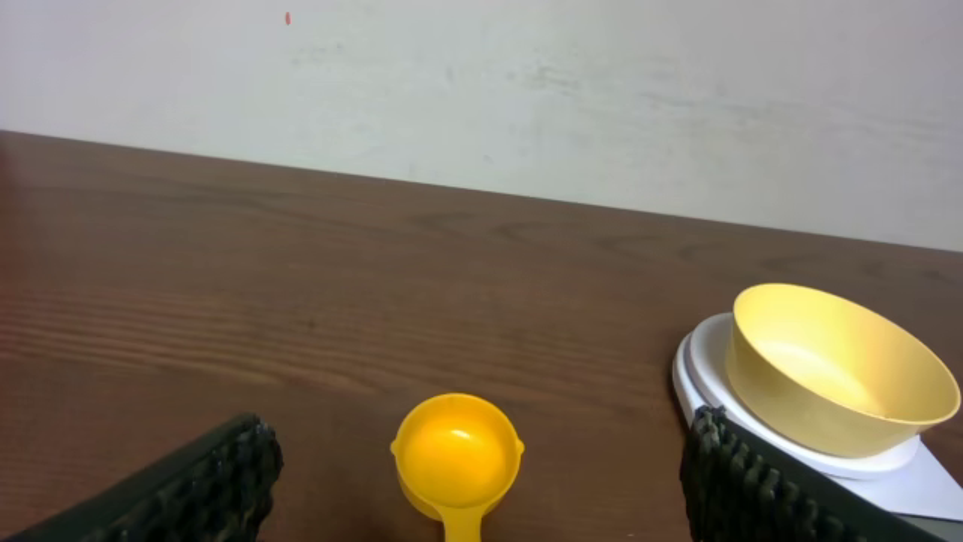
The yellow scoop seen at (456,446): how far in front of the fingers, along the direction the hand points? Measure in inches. 5.2 in
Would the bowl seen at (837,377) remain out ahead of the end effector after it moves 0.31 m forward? No
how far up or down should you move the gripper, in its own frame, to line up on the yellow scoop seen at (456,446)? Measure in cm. Down: 13.5 cm
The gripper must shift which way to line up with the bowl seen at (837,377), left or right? Right
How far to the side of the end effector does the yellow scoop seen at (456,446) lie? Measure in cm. Left: 1.6 cm
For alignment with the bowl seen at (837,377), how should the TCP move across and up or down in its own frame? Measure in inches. Right: 9.2 in; down: 5.2 in
